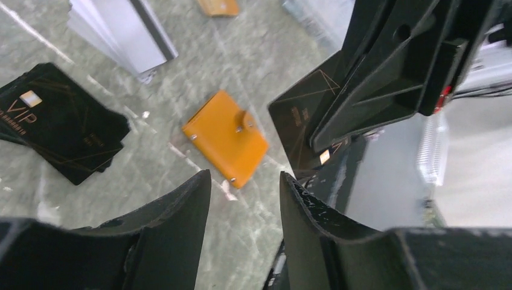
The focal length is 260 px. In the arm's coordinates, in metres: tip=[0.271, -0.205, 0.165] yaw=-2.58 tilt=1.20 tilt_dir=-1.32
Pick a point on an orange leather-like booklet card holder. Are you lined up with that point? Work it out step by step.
Orange leather-like booklet card holder: pixel (221, 131)
Going straight down, the gripper lands at: (154, 186)
Offset right in the picture ≈ 0.070 m
Offset up in the picture ≈ 0.068 m
Picture right, in the arm's axes = (cos(yaw), sin(yaw)) = (cos(-2.58), sin(-2.58)) = (-0.846, -0.533)
Picture up, in the arm's axes = (-sin(yaw), cos(yaw)) = (0.533, -0.846)
Move = offset right * picture right + offset up * picture up = 0.070 * (-0.846, -0.533) + 0.068 * (0.533, -0.846) = (-0.023, -0.095) m
Target = tip + move = (0.271, -0.205) + (-0.023, -0.095) = (0.248, -0.300) m
Distance to move = sqrt((-0.023)^2 + (-0.095)^2) = 0.098 m
Lined up (within 0.02 m)? 0.098 >= 0.02, so no
